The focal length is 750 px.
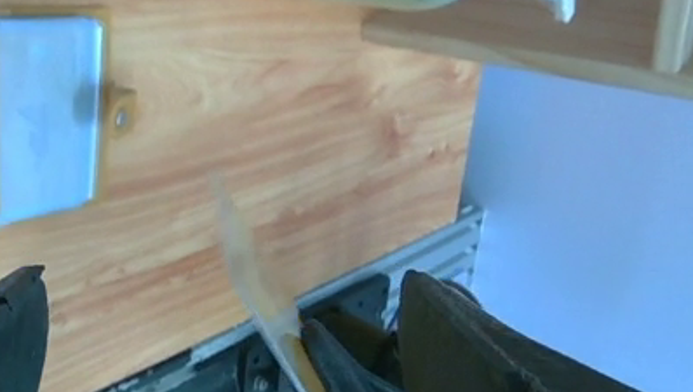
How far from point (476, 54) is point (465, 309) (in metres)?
0.425

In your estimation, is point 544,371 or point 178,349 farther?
point 178,349

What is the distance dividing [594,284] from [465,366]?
0.767 metres

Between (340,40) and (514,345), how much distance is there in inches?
18.20

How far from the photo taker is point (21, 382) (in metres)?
0.116

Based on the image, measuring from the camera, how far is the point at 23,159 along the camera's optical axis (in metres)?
0.332

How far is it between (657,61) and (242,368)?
334 mm

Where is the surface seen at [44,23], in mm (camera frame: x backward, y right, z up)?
(-322, -136, 78)

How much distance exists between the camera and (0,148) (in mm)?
321

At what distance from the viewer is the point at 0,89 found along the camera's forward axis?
1.026 feet

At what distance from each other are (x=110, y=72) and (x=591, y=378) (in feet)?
1.082

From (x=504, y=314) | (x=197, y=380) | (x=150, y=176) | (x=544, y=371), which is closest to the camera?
(x=544, y=371)

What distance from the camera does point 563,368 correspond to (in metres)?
0.101

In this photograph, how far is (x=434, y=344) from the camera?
0.398ft

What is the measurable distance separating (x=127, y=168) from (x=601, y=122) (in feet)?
1.743

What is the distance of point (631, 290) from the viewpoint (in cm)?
81.3

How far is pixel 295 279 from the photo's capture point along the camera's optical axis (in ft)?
1.923

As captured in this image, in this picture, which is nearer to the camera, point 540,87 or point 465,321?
point 465,321

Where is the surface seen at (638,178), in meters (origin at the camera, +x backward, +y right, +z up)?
(-0.781, 0.278, 0.017)

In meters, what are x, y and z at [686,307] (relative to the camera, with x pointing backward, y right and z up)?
(-0.788, 0.325, -0.108)

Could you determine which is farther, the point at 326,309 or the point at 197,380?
the point at 326,309

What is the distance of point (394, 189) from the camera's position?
68.5cm

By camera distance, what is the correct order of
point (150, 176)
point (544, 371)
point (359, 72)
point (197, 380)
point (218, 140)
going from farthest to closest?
point (359, 72) > point (197, 380) > point (218, 140) > point (150, 176) > point (544, 371)
